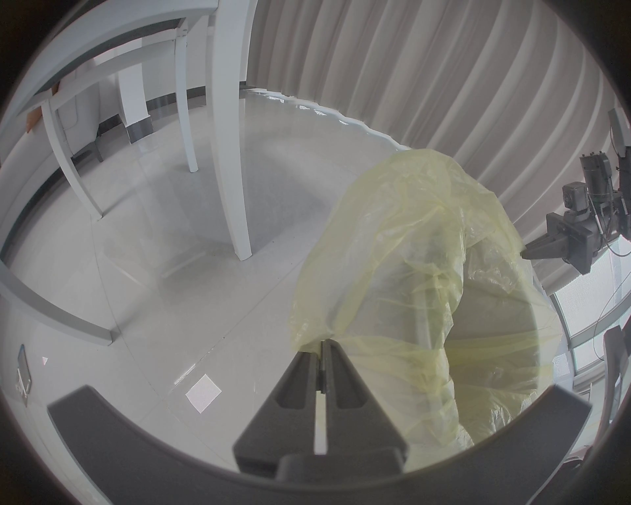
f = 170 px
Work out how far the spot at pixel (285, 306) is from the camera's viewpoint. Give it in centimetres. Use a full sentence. Seen from the camera, the spot at pixel (285, 306) lies at a depth of 30.2 centimetres.
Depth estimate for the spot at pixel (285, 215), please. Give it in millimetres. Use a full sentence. From the lens, the spot at pixel (285, 215) is about 417 millimetres away.
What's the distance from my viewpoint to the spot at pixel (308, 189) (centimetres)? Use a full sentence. The spot at pixel (308, 189) sits 49.3 centimetres from the camera.
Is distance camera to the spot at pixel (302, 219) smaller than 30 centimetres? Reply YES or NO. NO
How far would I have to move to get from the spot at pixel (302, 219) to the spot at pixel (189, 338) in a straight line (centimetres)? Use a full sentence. The distance from the spot at pixel (302, 219) to the spot at pixel (189, 338) is 35.2 centimetres.
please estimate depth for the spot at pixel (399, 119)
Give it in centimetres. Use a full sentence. In camera coordinates, the spot at pixel (399, 119) has a depth of 90.0 centimetres.
